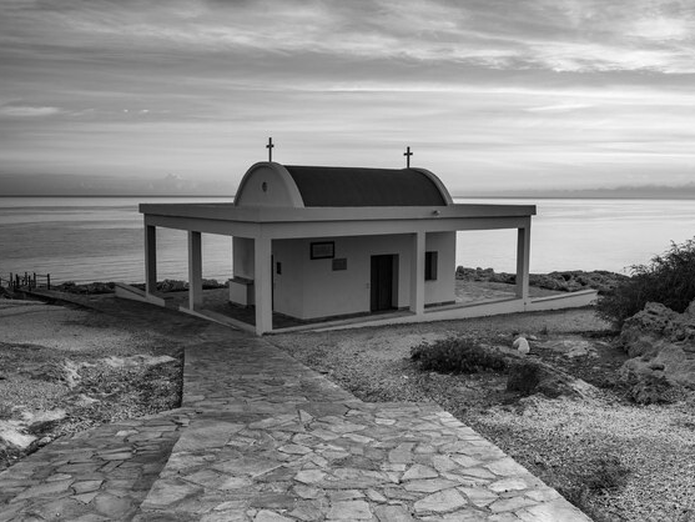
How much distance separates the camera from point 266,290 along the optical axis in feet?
47.2

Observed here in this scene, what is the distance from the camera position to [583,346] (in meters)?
13.3

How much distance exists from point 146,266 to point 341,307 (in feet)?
23.2

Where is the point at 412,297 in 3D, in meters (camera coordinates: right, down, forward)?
(1.72, 0.98, 17.26)

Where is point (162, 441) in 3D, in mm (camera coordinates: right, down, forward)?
(-2120, 2070, 7459)

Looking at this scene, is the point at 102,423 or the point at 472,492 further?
the point at 102,423

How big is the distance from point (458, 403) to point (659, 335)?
6142mm

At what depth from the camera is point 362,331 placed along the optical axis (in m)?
15.5

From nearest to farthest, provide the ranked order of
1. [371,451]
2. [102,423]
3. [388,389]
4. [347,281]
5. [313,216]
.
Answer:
1. [371,451]
2. [102,423]
3. [388,389]
4. [313,216]
5. [347,281]

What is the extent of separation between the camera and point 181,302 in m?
20.0

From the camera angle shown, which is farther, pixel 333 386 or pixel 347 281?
pixel 347 281

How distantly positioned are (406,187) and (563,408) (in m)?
11.2

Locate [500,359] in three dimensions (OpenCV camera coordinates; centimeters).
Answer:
(261, 167, 1108)

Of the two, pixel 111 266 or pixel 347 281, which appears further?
pixel 111 266

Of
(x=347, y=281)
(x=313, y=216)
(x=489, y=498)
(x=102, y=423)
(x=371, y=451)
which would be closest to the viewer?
(x=489, y=498)

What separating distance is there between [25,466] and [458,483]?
4533 mm

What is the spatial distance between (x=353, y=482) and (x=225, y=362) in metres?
5.72

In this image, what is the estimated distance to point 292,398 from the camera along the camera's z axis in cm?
896

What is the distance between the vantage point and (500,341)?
45.7ft

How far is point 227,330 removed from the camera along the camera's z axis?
49.4 feet

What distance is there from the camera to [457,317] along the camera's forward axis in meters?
18.3

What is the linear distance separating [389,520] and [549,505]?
56.9 inches

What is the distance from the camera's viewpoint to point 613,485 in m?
6.30
